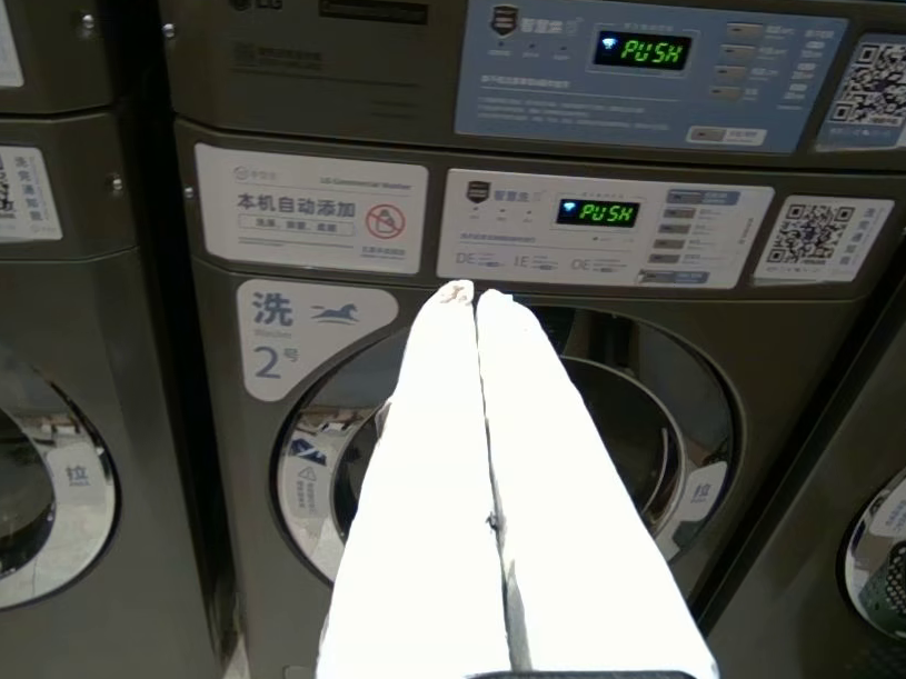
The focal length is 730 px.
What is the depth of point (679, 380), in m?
0.740
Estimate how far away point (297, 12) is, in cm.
50.2
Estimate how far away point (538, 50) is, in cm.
51.6
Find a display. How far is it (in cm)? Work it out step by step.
Pixel: (636, 50)
Edge pixels: (595, 47), (689, 54)
Span in the image = √((689 − 595)² + (54 − 47)²) = 94 px
True span ≈ 6.9 cm
Depth = focal length × true span / span in the image = 730 × 6.9 / 94 = 53.6 cm
